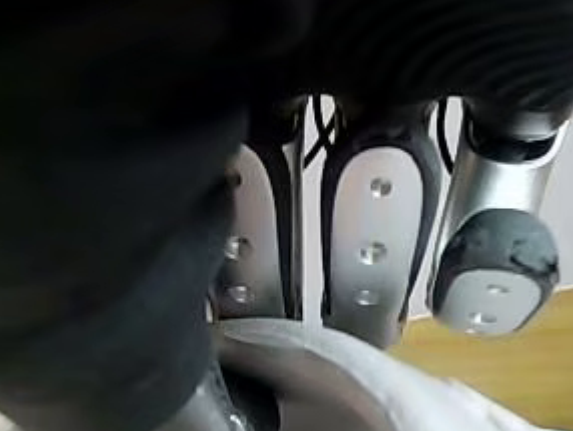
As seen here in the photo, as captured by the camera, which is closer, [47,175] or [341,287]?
[47,175]

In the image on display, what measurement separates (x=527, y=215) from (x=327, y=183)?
37 mm

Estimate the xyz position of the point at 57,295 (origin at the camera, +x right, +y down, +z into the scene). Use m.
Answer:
(-0.021, 0.007, 0.055)

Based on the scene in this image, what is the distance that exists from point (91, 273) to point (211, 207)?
18mm

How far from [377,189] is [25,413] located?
60 mm

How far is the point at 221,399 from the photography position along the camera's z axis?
84 mm

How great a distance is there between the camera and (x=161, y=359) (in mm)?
67

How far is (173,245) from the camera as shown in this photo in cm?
6.3

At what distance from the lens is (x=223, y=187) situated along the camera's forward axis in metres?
0.074

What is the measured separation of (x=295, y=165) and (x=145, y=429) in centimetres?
4.7

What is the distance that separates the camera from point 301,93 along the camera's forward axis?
0.280ft

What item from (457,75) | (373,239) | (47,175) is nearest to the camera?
(47,175)

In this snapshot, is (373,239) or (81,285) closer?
(81,285)

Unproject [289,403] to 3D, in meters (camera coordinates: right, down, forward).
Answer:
(0.000, 0.034, 0.106)

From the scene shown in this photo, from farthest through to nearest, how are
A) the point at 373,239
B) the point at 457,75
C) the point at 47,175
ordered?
1. the point at 373,239
2. the point at 457,75
3. the point at 47,175

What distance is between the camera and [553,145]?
101 mm

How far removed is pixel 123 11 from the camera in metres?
0.052

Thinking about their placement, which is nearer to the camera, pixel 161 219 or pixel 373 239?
pixel 161 219

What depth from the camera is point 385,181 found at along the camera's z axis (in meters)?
0.097

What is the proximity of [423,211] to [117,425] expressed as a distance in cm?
5.9

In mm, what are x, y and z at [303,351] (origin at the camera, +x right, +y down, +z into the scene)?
(3, 22, 98)

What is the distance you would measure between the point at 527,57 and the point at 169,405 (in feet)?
0.192

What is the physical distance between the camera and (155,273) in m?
0.062
